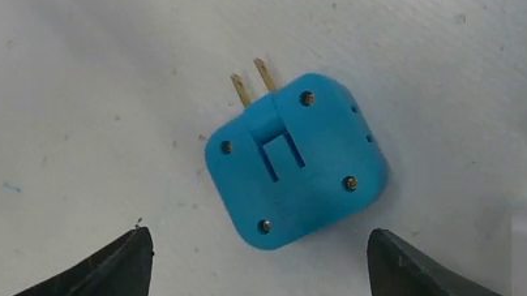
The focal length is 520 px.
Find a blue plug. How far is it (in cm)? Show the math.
Location: (298, 164)
Edges: (213, 181), (358, 111)
Apparent span = sqrt((358 - 213)^2 + (181 - 111)^2) = 161 px
Real span ≈ 6.6 cm
Distance from the camera = focal length * real span / apparent span = 520 * 6.6 / 161 = 21.3 cm
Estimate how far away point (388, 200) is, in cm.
19.9
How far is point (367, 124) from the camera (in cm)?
19.9
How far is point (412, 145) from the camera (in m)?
0.193
